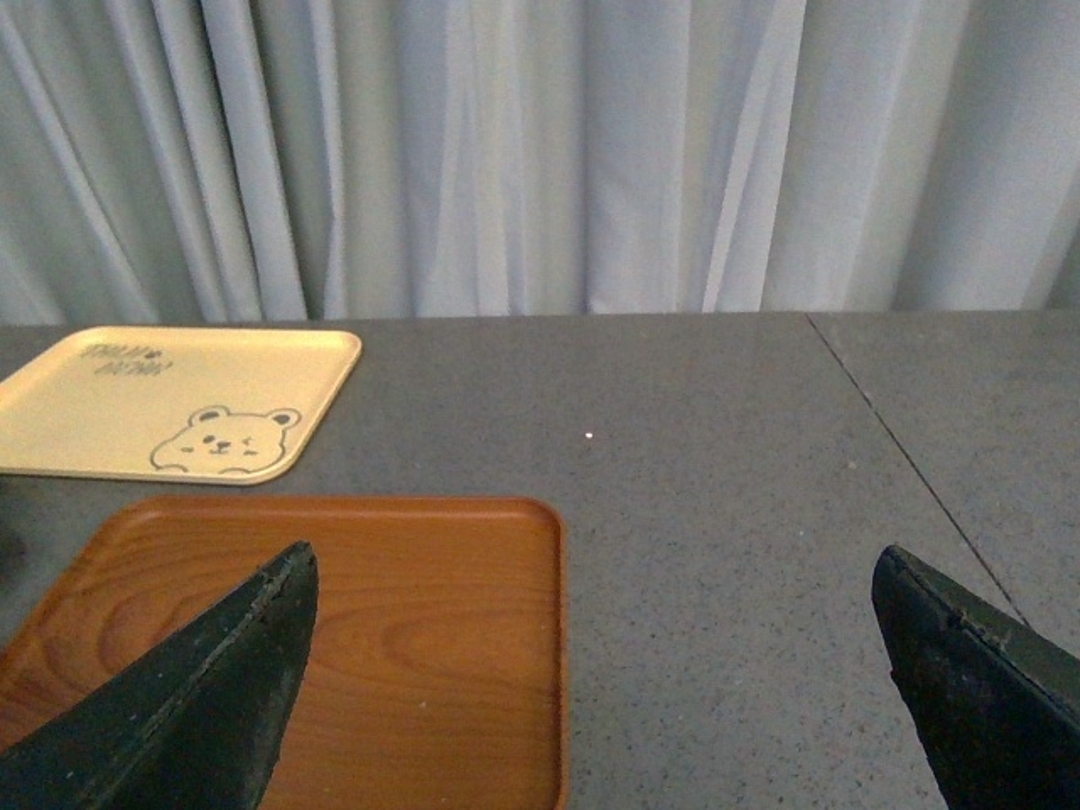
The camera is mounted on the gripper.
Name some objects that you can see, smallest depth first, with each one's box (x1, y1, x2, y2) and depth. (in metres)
1. brown wooden tray: [0, 496, 569, 810], 0.354 m
2. white curtain: [0, 0, 1080, 324], 0.617 m

